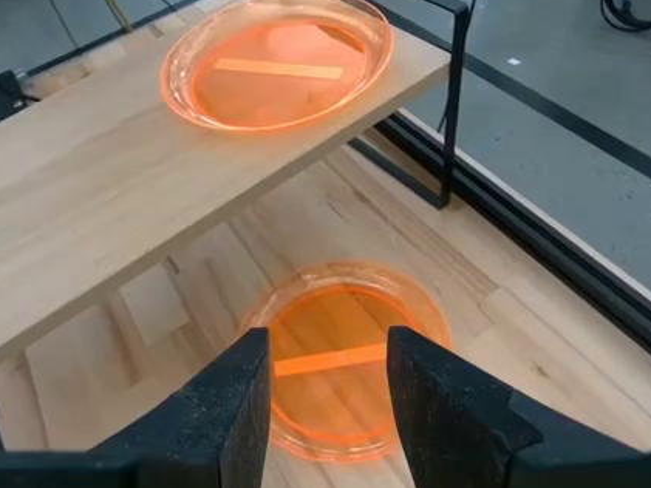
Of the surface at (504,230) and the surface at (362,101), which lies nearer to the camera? The surface at (362,101)
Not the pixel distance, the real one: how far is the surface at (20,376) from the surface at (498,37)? Roughly 78.8 inches
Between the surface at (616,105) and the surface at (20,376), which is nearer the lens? The surface at (20,376)
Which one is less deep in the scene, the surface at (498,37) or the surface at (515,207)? The surface at (515,207)
